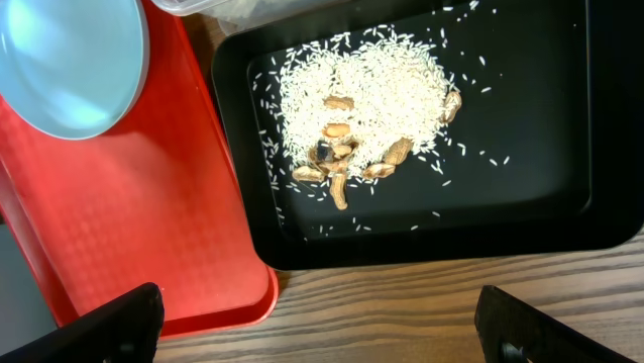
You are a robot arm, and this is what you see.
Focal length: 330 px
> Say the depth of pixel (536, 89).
Approximately 9.1 inches
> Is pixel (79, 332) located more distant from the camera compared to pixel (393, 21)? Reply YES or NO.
NO
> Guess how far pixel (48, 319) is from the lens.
Approximately 15.9 inches
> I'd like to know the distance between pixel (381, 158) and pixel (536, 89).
Approximately 4.7 inches
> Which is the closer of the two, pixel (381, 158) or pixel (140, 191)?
Pixel (381, 158)
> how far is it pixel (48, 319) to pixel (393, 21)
Approximately 20.3 inches
